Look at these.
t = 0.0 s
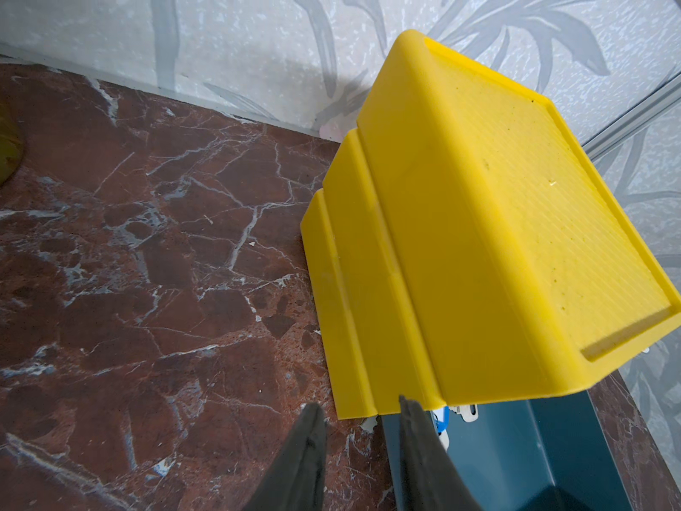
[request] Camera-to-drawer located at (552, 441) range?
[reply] 26.4cm.
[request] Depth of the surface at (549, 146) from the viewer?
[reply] 20.6cm.
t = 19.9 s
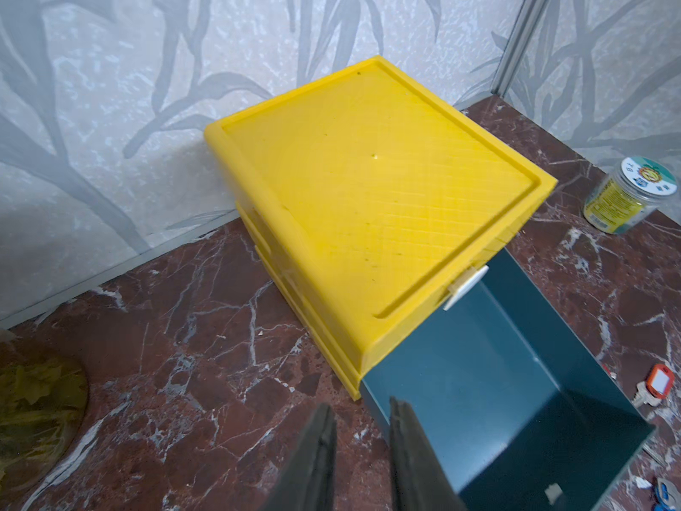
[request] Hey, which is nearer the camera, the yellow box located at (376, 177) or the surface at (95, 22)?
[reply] The yellow box located at (376, 177).
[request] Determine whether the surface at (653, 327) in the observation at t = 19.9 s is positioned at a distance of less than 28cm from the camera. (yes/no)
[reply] No.
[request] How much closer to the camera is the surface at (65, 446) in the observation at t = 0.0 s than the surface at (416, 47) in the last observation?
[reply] 28.3cm.
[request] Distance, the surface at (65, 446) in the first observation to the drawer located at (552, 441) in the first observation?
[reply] 39.6cm.
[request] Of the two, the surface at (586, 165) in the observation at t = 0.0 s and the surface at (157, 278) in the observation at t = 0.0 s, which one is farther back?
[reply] The surface at (157, 278) in the observation at t = 0.0 s.
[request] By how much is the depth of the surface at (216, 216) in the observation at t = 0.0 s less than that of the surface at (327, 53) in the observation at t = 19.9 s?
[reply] 9.4cm.
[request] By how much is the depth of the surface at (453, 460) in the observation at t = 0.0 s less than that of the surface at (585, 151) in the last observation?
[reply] 35.5cm.
